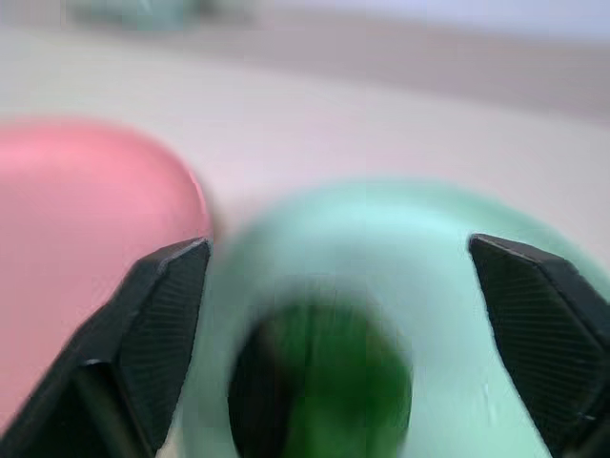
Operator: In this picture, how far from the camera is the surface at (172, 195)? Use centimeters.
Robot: Close to 21.6 centimeters.
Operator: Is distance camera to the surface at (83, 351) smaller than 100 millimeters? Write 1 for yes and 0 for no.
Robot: 1
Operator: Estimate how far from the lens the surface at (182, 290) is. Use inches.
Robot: Estimated at 3.2 inches.
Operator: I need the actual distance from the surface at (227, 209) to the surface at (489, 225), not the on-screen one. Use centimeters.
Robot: The distance is about 14.8 centimeters.
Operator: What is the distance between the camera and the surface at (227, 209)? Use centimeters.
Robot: About 22.4 centimeters from the camera.
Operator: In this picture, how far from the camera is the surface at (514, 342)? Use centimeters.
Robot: 8.0 centimeters or so.
